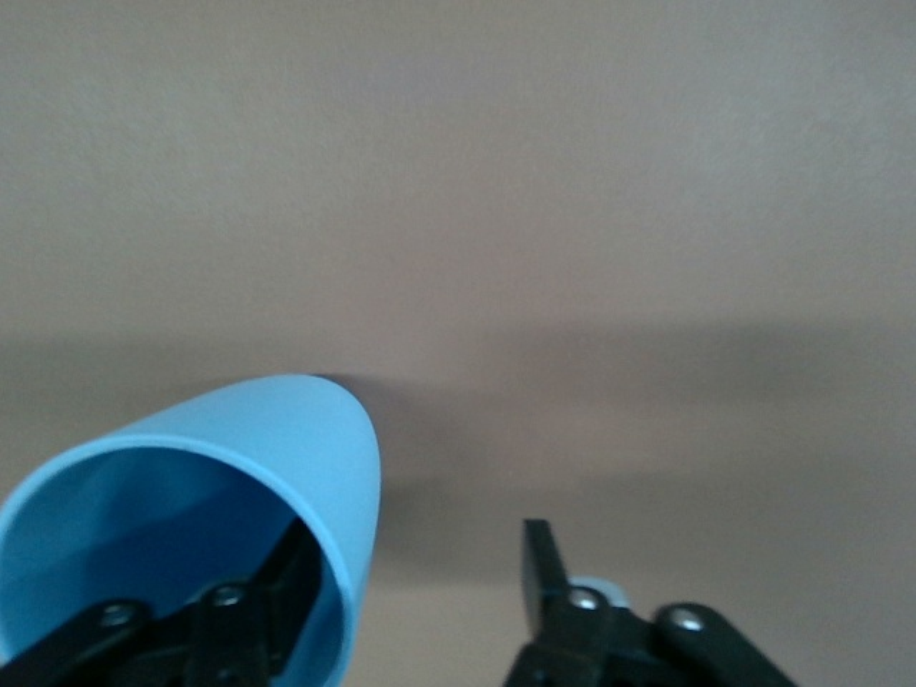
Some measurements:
The alignment correction needed for the light blue cup located at (169, 507) in the gripper's own frame is eight centimetres left and one centimetre up.
